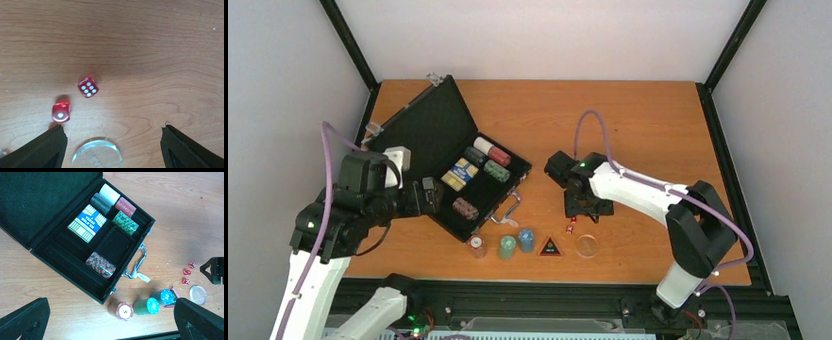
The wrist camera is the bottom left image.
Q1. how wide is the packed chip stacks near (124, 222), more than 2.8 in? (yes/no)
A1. no

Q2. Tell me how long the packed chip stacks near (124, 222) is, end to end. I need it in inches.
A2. I'd put the packed chip stacks near (124, 222) at 2.7 in.

